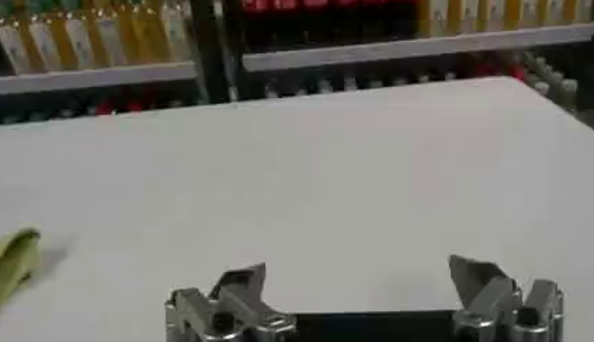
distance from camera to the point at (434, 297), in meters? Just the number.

0.302

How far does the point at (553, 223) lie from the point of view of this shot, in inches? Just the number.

13.9

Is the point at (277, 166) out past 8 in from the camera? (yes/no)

Yes.

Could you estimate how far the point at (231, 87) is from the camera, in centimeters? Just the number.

107.5

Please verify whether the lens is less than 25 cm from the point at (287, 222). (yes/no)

No.

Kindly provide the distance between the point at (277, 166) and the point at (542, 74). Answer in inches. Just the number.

41.6

